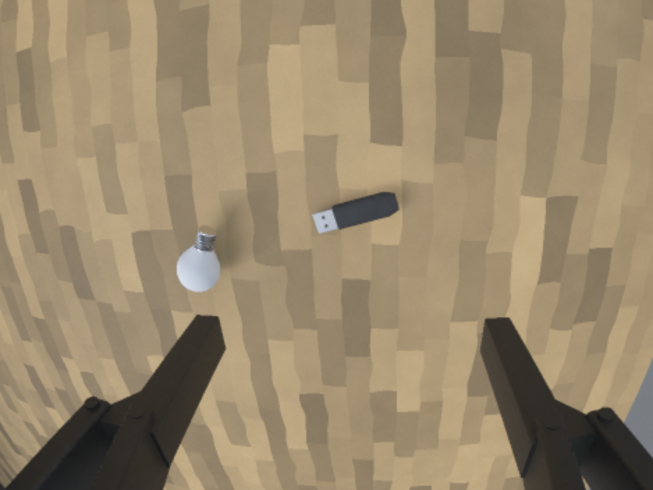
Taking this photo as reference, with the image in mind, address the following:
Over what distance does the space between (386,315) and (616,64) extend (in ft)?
0.688

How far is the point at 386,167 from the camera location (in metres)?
0.225

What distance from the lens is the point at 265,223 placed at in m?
0.248

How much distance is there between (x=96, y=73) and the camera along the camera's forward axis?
22.3cm

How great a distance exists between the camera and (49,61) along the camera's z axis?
0.223m

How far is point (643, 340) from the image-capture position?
249 millimetres

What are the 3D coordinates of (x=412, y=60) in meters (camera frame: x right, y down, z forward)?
(0.043, -0.096, 0.200)

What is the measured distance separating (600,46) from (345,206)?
6.83 inches

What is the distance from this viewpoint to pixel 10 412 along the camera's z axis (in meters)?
0.400

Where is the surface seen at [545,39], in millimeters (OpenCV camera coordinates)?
(114, -111, 183)

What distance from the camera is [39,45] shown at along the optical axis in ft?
0.717

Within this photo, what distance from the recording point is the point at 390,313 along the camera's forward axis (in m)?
0.263
